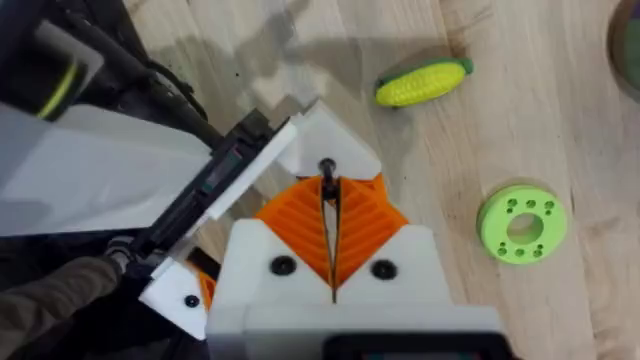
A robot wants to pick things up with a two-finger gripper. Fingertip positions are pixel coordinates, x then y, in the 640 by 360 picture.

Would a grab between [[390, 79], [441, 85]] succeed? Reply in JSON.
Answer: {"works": false, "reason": "too_narrow"}

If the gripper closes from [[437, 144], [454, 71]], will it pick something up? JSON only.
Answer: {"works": false, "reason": "finger_hits_object"}

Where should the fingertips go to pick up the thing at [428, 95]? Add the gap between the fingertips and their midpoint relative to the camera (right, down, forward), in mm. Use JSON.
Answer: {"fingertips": [[411, 53], [429, 108]], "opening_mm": 56, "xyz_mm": [95, -92, 362]}

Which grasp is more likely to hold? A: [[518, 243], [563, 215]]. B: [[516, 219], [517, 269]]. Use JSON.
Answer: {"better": "B", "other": "finger_hits_object"}

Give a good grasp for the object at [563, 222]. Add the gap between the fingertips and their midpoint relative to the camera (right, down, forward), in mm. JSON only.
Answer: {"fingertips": [[514, 221], [523, 174]], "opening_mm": 55, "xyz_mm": [211, 26, 397]}

